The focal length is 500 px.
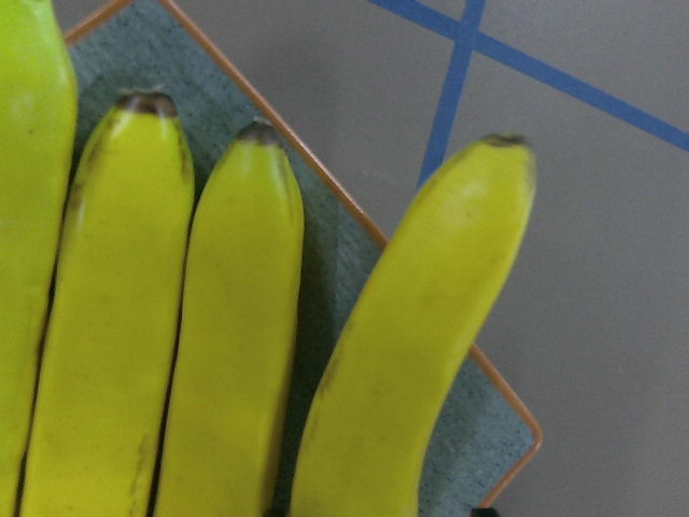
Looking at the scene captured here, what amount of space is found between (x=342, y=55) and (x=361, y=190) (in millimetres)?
63

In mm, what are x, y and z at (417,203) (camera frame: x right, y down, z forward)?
(20, -16, 139)

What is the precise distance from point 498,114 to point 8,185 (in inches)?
8.57

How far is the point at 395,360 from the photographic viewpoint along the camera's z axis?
13.1 cm

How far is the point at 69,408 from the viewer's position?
13.5cm

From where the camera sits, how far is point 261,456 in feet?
0.500

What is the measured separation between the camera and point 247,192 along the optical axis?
0.472ft

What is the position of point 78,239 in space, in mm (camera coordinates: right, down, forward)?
(-71, -6, 133)

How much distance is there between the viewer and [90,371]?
5.34 inches

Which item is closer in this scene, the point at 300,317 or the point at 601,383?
the point at 300,317

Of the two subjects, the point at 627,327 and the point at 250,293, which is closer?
the point at 250,293

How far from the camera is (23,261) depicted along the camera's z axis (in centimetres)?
12.7

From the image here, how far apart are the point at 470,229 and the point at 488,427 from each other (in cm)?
9.3

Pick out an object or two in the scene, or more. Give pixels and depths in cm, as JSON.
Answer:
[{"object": "plate", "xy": [328, 260], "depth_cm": 17.6}, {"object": "bananas", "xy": [233, 344], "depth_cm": 14.7}]

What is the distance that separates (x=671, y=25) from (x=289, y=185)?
27.2cm

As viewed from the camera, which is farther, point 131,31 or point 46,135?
point 131,31

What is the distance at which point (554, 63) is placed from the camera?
0.870 feet

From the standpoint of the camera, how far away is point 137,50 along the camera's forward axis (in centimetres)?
14.9
